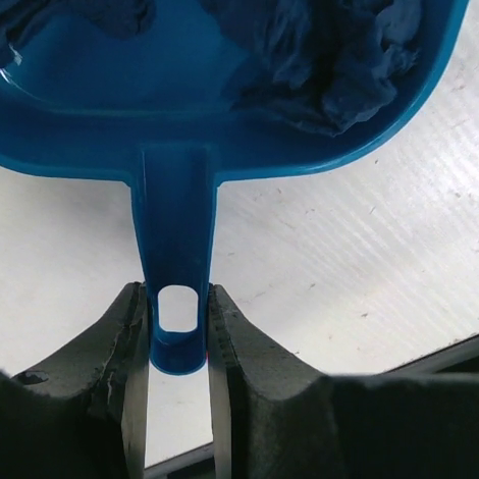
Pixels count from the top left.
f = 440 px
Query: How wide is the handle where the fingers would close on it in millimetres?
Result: 18 mm
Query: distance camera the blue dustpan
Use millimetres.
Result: 122 mm
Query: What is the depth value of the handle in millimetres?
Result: 110 mm
